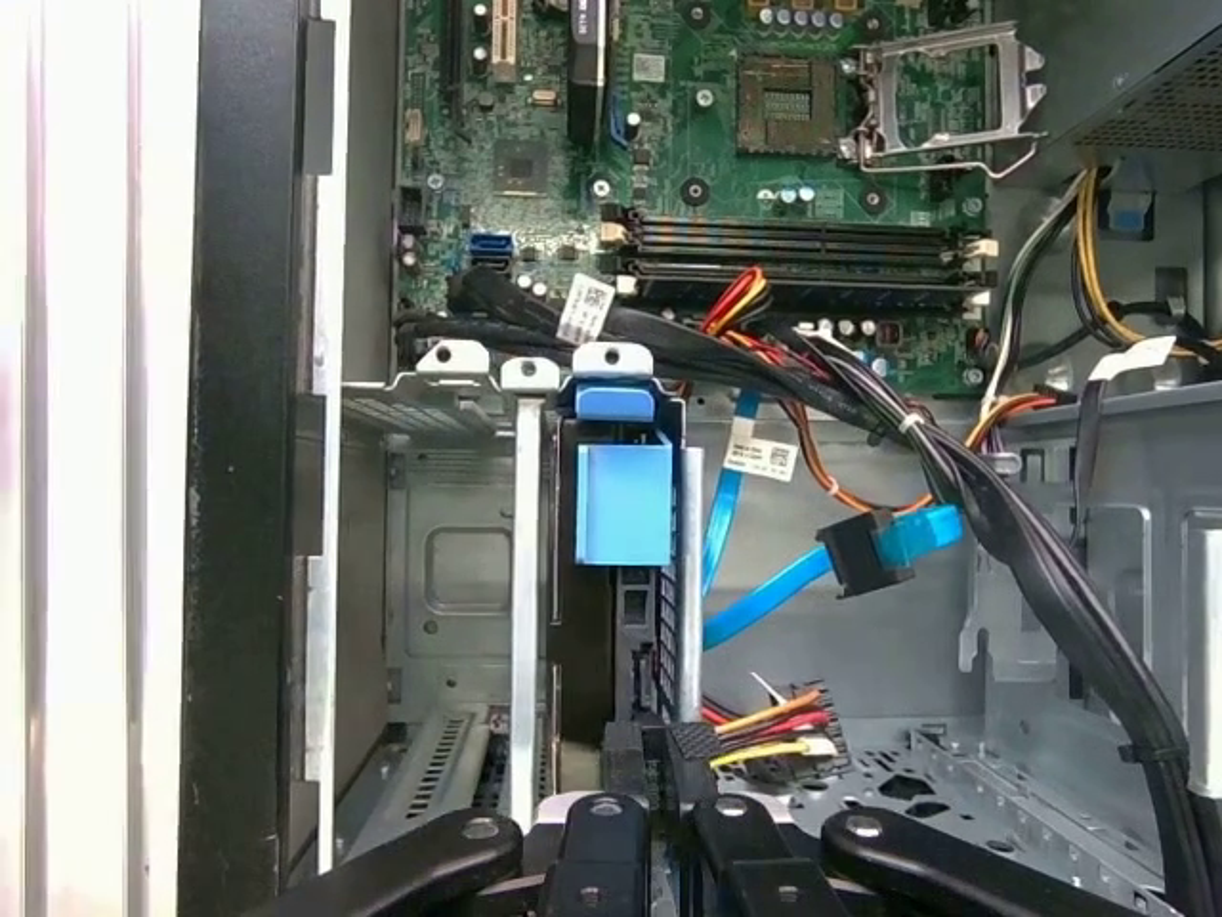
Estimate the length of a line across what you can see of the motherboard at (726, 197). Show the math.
Actual size: about 24.2 cm
Edge pixels: (398, 197), (986, 197)
Apparent size = 986 - 398 = 588 px
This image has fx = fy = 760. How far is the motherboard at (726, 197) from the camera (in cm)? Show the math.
Depth = focal length * actual size / apparent size = 760 * 24.2 / 588 = 31.3 cm
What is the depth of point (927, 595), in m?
0.328
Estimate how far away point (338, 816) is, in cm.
20.9
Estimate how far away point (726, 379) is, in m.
0.247
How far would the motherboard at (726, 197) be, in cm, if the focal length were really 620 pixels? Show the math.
Depth = focal length * actual size / apparent size = 620 * 24.2 / 588 = 25.5 cm
